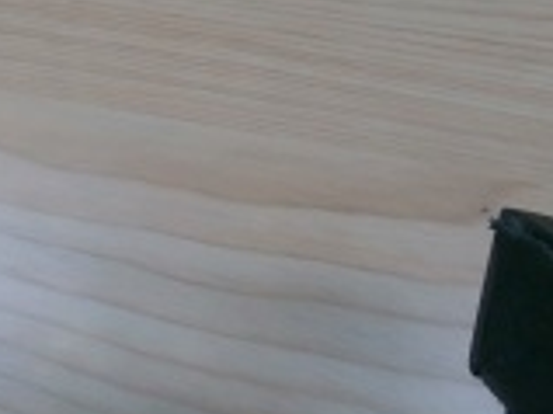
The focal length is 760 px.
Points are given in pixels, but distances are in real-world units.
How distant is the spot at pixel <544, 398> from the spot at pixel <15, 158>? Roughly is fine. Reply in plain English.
A straight line from the spot at pixel <15, 158> to the spot at pixel <544, 398> would be 0.12 metres long.
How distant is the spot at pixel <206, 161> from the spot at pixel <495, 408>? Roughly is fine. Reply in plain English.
A straight line from the spot at pixel <495, 408> to the spot at pixel <206, 161> would be 0.07 metres long.
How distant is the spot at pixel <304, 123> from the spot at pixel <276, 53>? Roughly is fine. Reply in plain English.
A straight line from the spot at pixel <276, 53> to the spot at pixel <304, 123> would be 0.02 metres long.
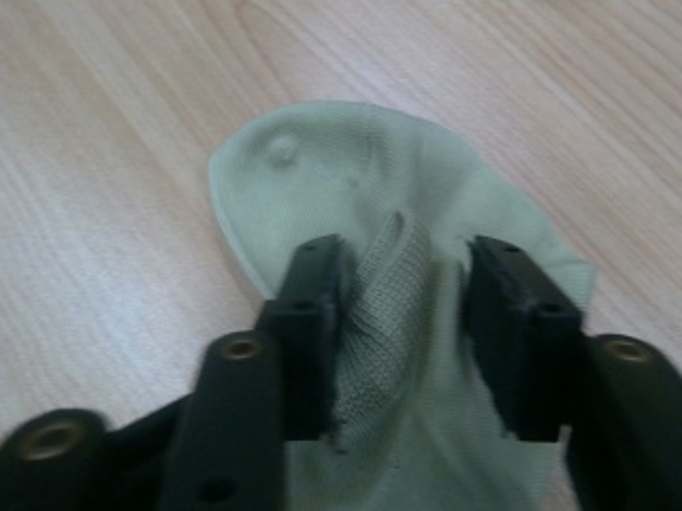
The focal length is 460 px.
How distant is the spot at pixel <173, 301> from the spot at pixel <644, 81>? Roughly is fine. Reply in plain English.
A straight line from the spot at pixel <644, 81> to the spot at pixel <173, 301> would be 0.14 metres long.
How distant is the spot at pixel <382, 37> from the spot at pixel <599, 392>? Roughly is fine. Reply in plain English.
A straight line from the spot at pixel <599, 392> to the spot at pixel <382, 37> would be 0.11 metres long.
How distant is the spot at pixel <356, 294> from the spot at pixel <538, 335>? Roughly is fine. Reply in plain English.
A straight line from the spot at pixel <538, 335> to the spot at pixel <356, 294> would be 0.03 metres long.
